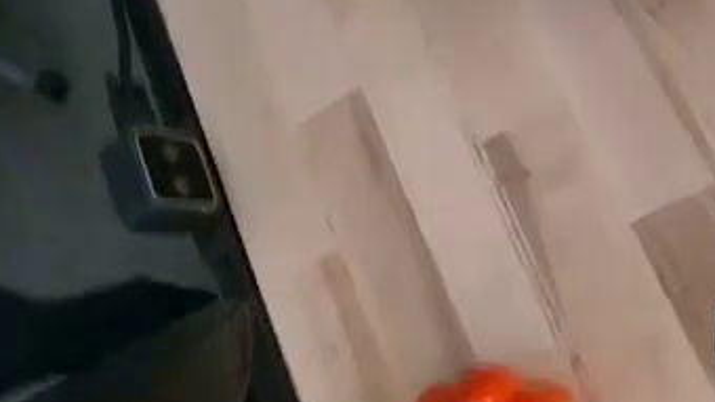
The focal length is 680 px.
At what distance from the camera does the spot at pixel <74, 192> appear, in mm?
1628mm.
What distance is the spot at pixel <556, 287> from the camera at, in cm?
29.6cm.
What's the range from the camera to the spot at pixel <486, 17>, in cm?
32.2cm.
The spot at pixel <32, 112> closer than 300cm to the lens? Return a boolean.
True
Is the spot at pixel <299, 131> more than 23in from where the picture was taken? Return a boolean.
False
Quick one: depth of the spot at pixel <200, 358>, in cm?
8.9cm.
